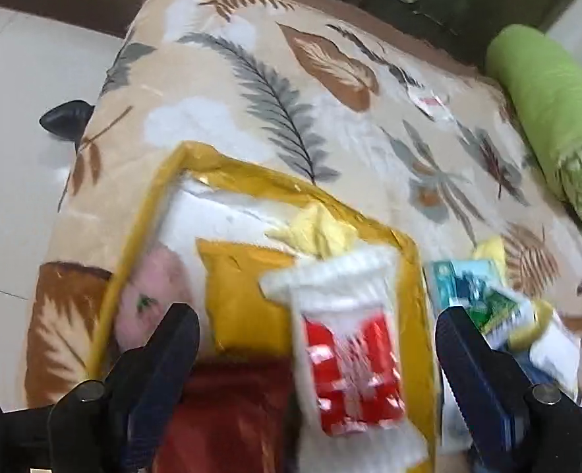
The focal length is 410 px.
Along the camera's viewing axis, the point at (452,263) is 339 mm out.
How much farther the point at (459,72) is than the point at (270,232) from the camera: 419 mm.
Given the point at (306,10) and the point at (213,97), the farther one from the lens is the point at (306,10).
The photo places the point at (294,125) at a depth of 357 mm.
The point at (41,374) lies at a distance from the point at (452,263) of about 325 mm.
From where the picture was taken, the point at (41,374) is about 185 mm away.
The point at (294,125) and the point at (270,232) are 129 mm apart.
